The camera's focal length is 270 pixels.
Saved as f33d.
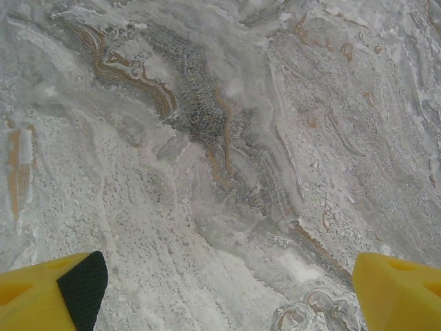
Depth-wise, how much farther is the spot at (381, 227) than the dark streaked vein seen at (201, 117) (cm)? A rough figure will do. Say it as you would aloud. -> four centimetres
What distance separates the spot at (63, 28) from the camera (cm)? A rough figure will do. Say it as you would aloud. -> sixteen centimetres
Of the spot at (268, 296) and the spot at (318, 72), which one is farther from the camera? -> the spot at (318, 72)
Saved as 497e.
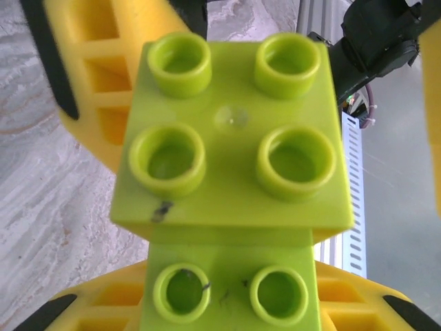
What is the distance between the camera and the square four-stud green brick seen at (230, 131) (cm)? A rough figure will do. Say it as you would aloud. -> four centimetres
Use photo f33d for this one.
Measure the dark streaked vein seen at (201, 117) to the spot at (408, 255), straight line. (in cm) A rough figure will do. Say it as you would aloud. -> twenty-one centimetres
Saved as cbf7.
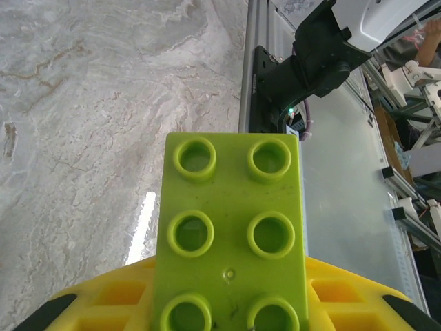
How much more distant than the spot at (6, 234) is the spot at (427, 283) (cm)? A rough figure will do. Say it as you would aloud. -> sixty-three centimetres
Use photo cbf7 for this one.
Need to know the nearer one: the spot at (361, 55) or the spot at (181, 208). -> the spot at (181, 208)
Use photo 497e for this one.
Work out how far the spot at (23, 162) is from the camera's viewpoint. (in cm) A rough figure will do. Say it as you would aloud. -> nineteen centimetres
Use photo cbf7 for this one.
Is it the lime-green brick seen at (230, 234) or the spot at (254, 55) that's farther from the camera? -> the spot at (254, 55)
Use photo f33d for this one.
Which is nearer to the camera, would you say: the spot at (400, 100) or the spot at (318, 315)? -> the spot at (318, 315)
